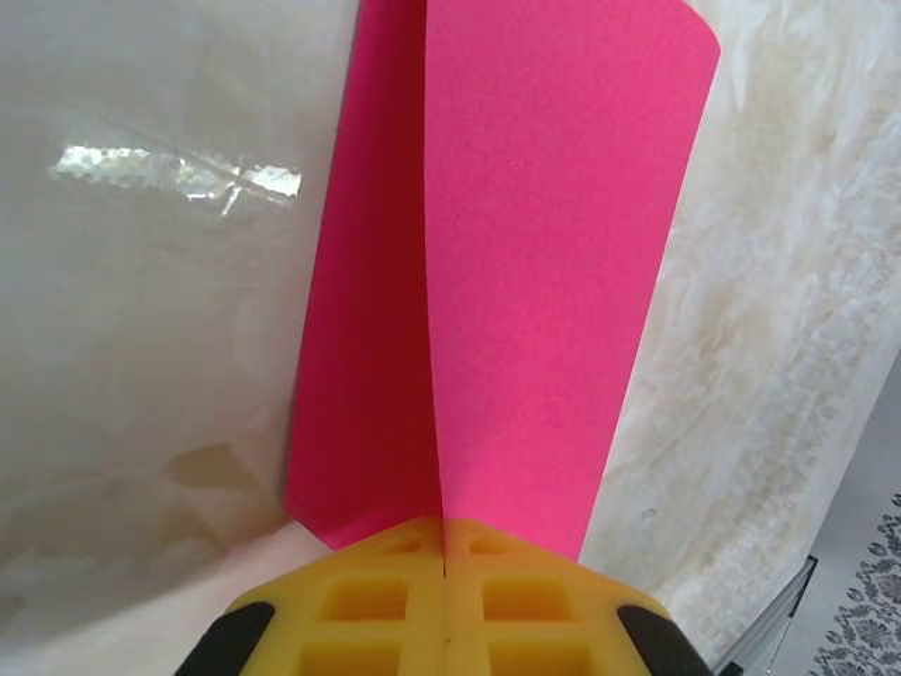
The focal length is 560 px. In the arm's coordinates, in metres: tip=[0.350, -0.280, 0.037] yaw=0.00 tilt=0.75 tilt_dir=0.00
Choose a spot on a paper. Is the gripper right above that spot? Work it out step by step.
Paper: pixel (549, 268)
Where the gripper would land: (385, 495)
Error right in the image ≈ 0.043 m
Error up in the image ≈ 0.036 m
Image right, in the arm's axes = (cos(yaw), sin(yaw)) = (cos(0.00), sin(0.00)) = (1.000, 0.000)
Image up, in the arm's axes = (-sin(yaw), cos(yaw)) = (0.000, 1.000)
Move = error right × image right + error up × image up = 0.043 × (1.000, 0.000) + 0.036 × (0.000, 1.000) = (0.043, 0.036) m
Goal = tip + move = (0.350, -0.280) + (0.043, 0.036) = (0.393, -0.244) m
Length of the move = √(0.043² + 0.036²) = 0.056 m
Lined up (within 0.02 m)? 0.056 ≥ 0.02, so no
